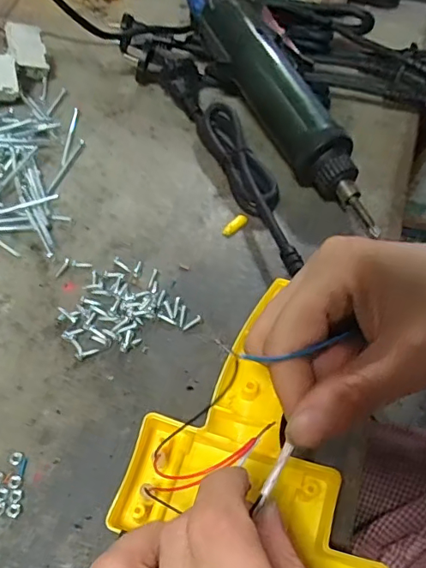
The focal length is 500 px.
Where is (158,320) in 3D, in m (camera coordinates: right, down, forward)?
(-0.036, 0.028, 0.316)

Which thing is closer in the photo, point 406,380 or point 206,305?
point 406,380

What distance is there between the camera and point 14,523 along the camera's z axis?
0.749 ft

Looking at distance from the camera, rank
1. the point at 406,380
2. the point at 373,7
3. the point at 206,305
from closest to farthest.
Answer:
the point at 406,380
the point at 206,305
the point at 373,7

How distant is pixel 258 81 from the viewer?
425 mm

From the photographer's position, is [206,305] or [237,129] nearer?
[206,305]

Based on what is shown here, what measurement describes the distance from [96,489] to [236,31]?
0.371 metres

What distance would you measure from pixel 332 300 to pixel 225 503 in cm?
8.9

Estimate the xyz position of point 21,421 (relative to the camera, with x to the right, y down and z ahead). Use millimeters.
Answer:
(-109, 80, 267)

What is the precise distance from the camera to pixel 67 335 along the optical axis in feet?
0.996

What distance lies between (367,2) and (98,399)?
519mm

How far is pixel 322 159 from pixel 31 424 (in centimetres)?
26.8

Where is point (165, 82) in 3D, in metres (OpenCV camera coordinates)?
(-0.043, -0.159, 0.464)

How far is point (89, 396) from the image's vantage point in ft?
0.919

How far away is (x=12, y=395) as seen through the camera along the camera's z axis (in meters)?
0.277

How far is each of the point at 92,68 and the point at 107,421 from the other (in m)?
0.363

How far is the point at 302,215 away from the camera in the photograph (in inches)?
15.61

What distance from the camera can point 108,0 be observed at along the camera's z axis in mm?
589

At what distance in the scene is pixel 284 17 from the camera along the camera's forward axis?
509 millimetres

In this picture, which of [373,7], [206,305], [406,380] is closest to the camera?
[406,380]

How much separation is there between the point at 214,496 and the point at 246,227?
0.836ft

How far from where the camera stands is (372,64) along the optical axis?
0.500 metres
